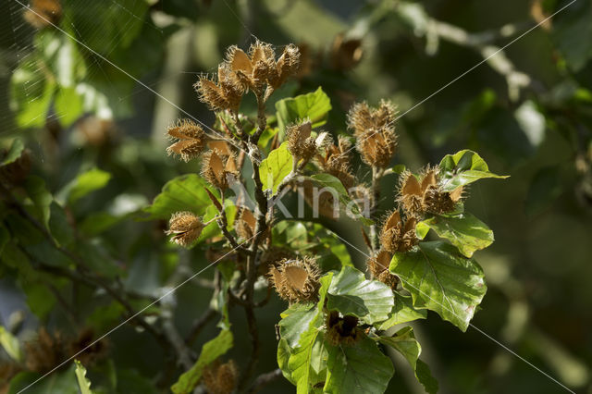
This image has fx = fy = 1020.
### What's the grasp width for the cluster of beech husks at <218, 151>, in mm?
62 mm.

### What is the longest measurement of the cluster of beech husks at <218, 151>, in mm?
104 mm.

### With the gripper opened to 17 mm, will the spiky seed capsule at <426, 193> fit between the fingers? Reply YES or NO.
NO.

